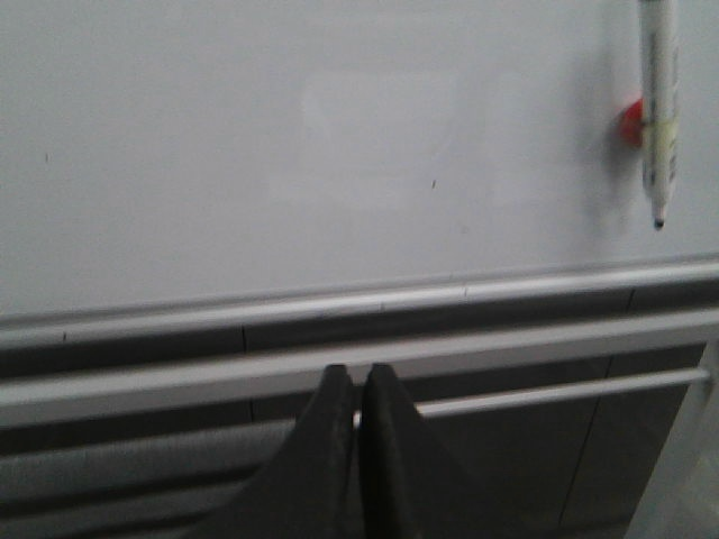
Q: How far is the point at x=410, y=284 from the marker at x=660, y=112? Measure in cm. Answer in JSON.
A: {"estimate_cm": 13.7}
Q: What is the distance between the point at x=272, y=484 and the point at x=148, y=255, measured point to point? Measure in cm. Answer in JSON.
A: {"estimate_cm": 19.4}
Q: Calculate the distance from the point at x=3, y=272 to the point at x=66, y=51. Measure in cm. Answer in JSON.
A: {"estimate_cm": 9.8}
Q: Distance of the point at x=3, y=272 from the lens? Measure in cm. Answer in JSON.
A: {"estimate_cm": 23.4}
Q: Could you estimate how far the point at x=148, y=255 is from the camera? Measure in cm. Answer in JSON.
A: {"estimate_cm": 24.5}
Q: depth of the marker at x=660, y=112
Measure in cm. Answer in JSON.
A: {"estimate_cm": 25.2}
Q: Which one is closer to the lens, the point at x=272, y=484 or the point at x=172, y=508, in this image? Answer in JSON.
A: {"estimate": "point at x=272, y=484"}
